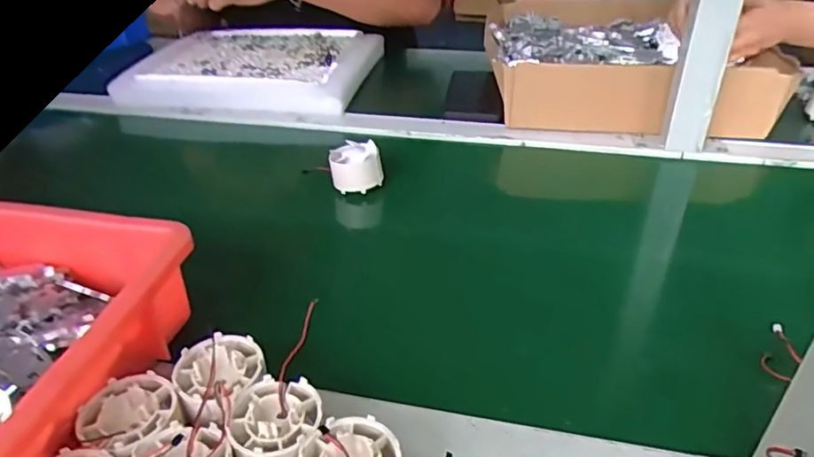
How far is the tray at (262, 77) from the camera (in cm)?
83.6
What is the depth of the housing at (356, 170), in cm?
58.7
